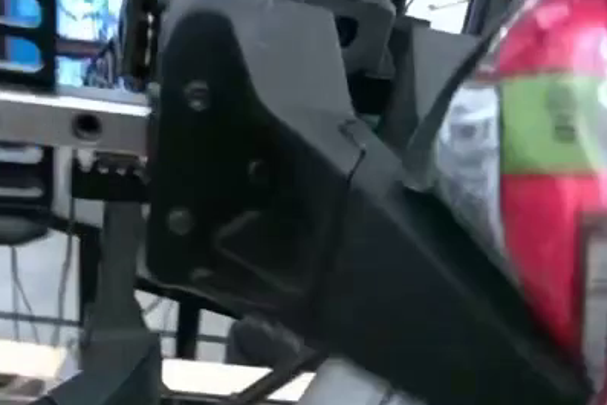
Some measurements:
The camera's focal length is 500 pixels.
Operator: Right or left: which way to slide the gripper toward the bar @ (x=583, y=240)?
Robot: right
